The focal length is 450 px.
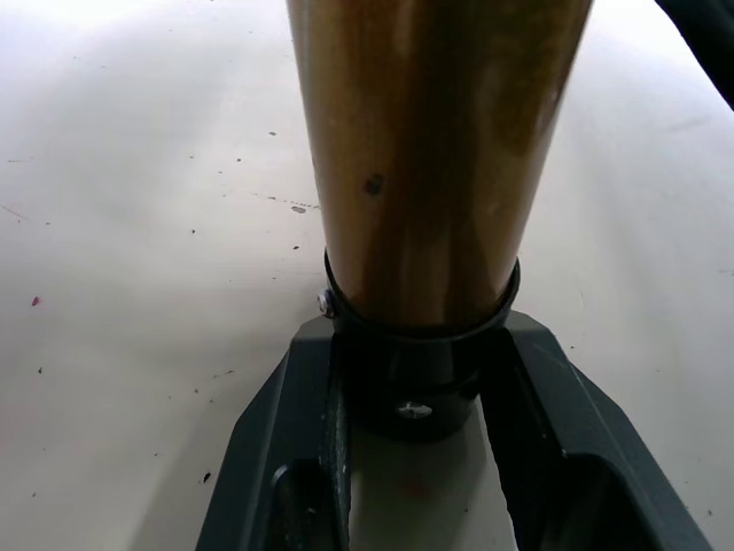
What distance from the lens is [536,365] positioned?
0.068 m

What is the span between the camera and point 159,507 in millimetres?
80

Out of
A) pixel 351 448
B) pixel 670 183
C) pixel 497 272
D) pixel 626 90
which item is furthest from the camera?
pixel 626 90

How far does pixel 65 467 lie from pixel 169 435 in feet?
0.061

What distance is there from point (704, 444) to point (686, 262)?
54mm

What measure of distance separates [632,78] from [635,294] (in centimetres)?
12.4

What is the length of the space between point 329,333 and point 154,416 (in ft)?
0.139

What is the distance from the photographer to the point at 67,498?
3.17 inches

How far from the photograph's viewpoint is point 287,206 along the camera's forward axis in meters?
0.127

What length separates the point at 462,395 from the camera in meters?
0.080

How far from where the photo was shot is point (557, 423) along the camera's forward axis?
2.37 inches

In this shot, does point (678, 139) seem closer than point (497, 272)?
No

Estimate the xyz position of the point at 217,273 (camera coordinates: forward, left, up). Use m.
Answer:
(0.110, 0.037, 0.000)

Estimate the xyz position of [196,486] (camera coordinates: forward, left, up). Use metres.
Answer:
(0.083, 0.032, -0.039)

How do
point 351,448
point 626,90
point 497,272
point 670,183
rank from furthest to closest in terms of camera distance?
point 626,90, point 670,183, point 351,448, point 497,272

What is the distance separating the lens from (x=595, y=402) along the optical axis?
0.064 m

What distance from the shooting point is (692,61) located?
0.665 feet

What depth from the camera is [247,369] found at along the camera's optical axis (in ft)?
0.315

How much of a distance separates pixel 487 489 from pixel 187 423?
2.33 inches

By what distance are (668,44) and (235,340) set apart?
0.239m

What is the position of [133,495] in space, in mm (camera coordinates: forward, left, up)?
(81, 43, -40)

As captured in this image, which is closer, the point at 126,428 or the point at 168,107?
the point at 126,428

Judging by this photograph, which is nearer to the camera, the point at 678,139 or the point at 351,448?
the point at 351,448
